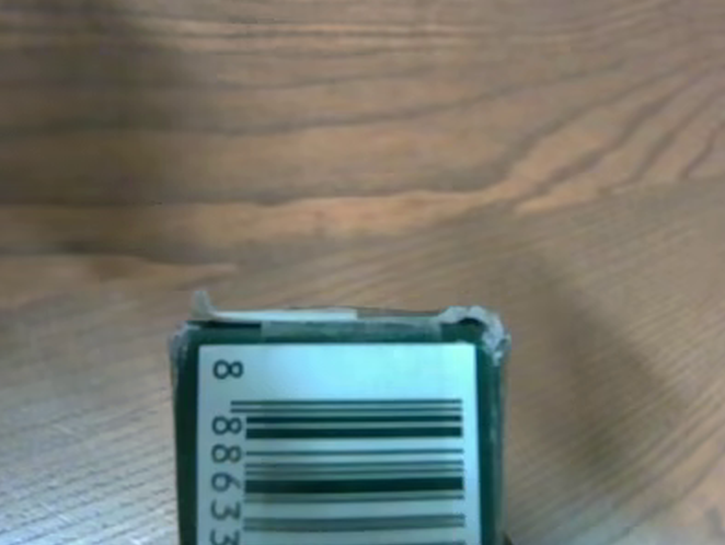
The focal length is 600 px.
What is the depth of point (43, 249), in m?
0.173
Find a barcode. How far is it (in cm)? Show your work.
Location: (354, 474)
Edge pixels: (210, 487), (471, 487)
Size in the image = 471 - 210 = 261 px
True size ~ 2.8 cm
Distance from the camera = focal length * true size / size in the image = 600 * 2.8 / 261 = 6.4 cm
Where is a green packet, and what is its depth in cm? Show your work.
Location: (341, 398)
Edge pixels: (177, 446), (501, 446)
Size in the image = 501 - 177 = 324 px
True size ~ 3.4 cm
Distance from the camera = focal length * true size / size in the image = 600 * 3.4 / 324 = 6.3 cm
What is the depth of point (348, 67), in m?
0.235
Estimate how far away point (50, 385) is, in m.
0.170
